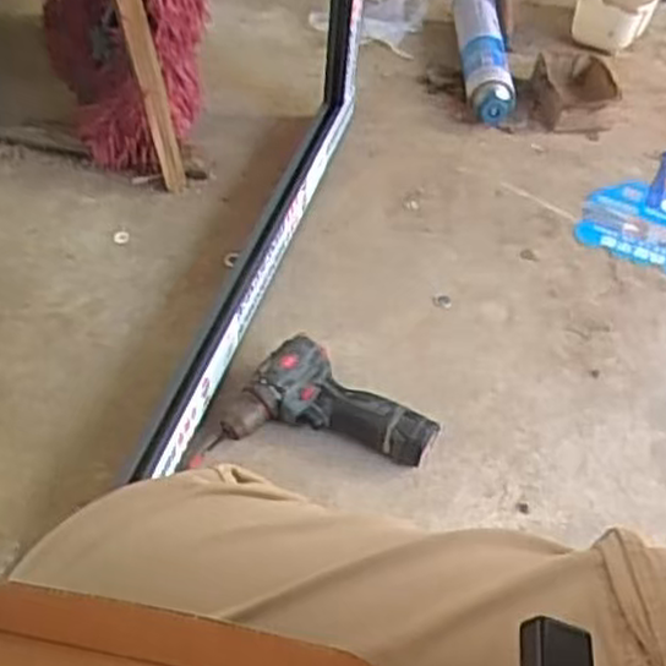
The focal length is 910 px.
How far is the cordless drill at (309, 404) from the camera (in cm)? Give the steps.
Opposite edges: (225, 407), (439, 426)
Actual size: about 23.6 cm
Apparent size = sqrt((439 - 225)^2 + (426 - 407)^2) = 215 px
Depth = focal length * actual size / apparent size = 910 * 23.6 / 215 = 99.9 cm
